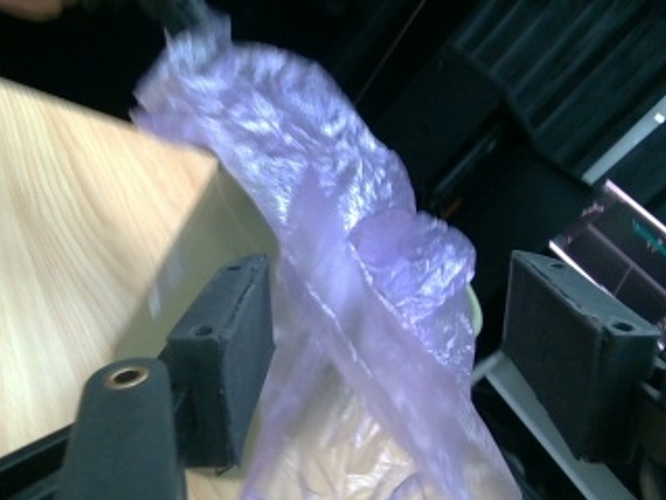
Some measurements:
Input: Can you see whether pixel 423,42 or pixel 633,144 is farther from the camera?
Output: Pixel 633,144 is deeper.
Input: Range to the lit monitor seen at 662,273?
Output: The lit monitor seen at 662,273 sits about 167 cm away.
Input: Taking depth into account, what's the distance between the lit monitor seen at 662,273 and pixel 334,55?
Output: Close to 147 cm.
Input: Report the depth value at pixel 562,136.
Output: Somewhere near 204 cm.
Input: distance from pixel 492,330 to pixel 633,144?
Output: Looks like 101 cm.
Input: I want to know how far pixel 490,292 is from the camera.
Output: Roughly 173 cm.
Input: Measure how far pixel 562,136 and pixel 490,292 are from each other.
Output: It comes to 88 cm.
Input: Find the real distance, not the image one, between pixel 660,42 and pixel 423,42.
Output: It comes to 115 cm.
